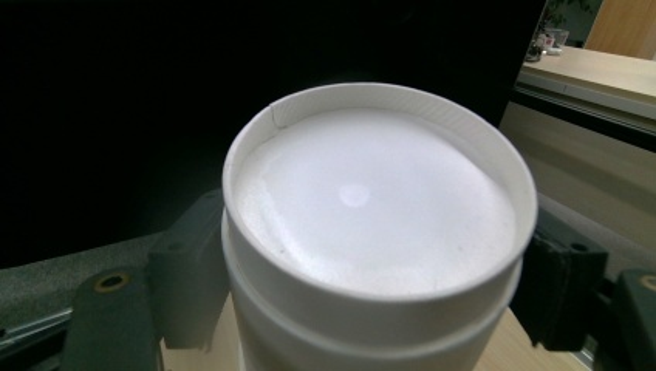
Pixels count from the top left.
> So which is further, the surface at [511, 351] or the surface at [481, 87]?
The surface at [481, 87].
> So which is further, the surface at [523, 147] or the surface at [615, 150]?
The surface at [523, 147].
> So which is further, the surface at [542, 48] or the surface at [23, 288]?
The surface at [542, 48].
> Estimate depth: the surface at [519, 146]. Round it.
1.5 meters.
